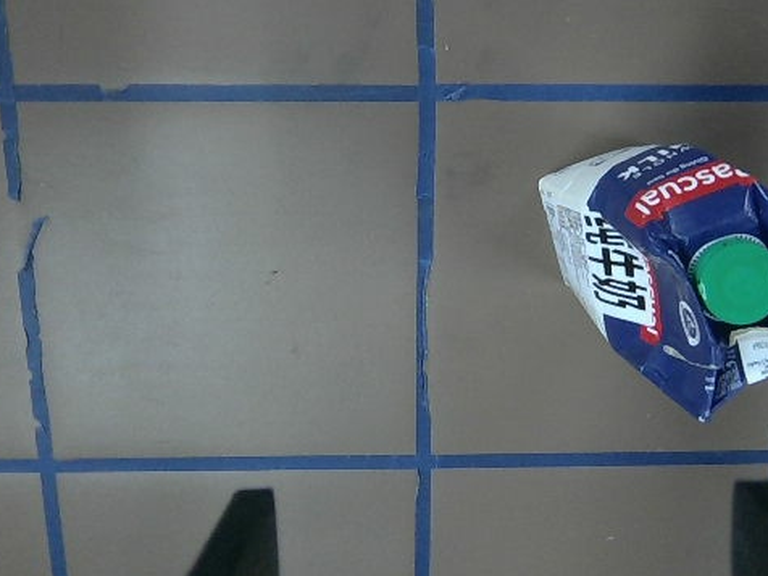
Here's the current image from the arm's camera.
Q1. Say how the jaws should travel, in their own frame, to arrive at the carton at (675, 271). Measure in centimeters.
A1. The end effector reaches the carton with its fingertips after moving 7 centimeters to the right, 3 centimeters up and 12 centimeters forward.

